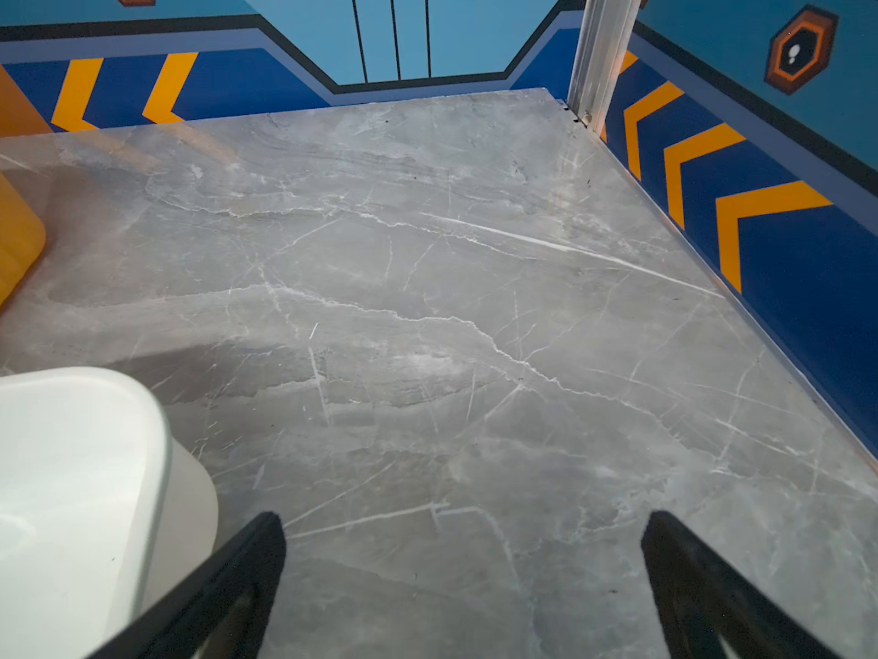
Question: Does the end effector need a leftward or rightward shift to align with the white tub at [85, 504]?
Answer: left

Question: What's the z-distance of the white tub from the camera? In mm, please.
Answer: roughly 169 millimeters

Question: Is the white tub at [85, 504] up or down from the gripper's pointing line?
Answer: down

